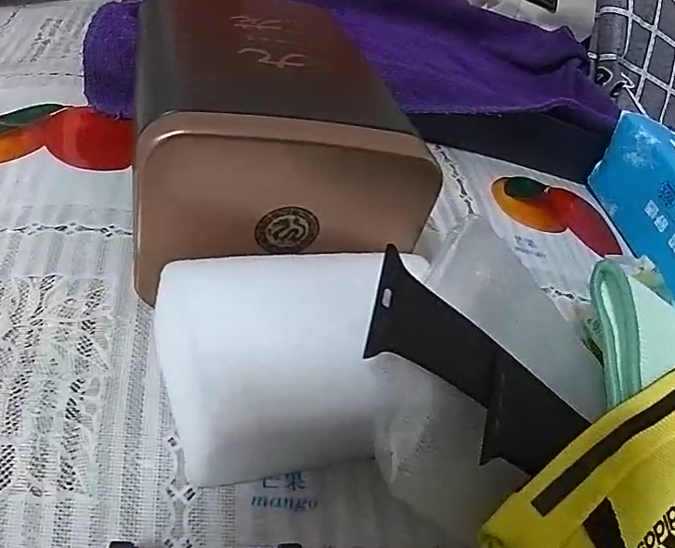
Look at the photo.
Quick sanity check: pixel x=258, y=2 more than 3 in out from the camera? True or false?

True

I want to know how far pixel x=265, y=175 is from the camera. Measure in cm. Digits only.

14

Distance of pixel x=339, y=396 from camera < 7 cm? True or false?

False

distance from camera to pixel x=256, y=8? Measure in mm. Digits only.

203

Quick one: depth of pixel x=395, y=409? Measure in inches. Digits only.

5

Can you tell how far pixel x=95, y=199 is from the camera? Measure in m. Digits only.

0.19

